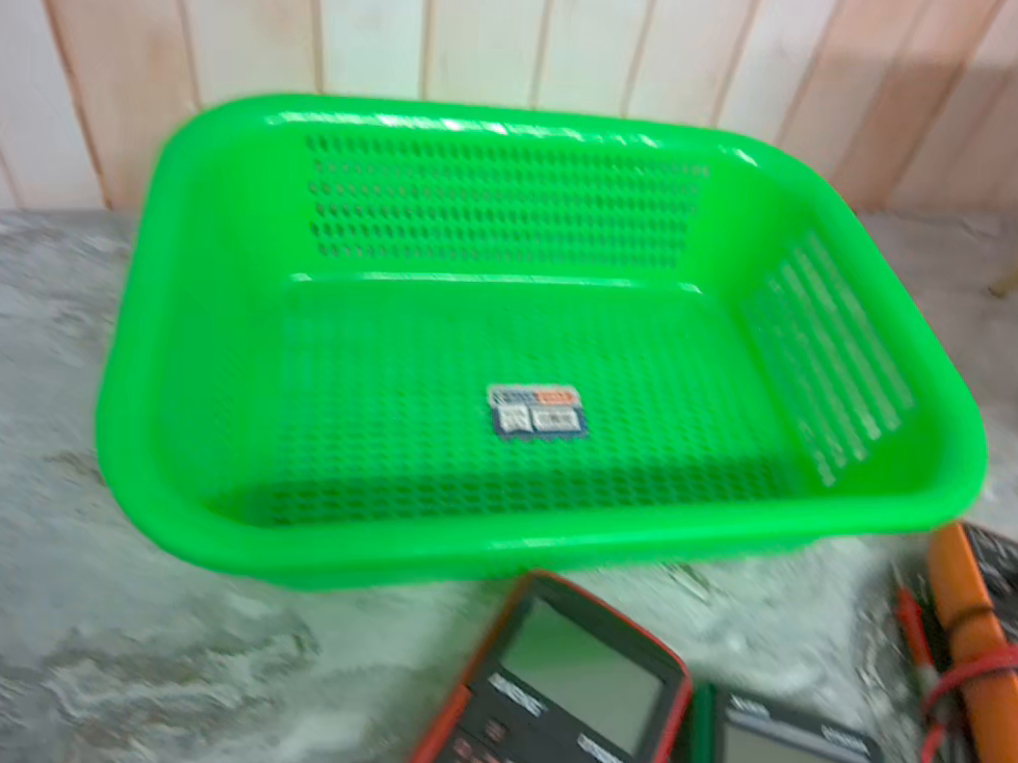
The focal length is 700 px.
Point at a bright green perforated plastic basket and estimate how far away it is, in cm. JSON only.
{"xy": [384, 257], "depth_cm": 43.1}
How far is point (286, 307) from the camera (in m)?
0.406
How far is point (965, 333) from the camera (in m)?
0.526
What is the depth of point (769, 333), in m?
0.442
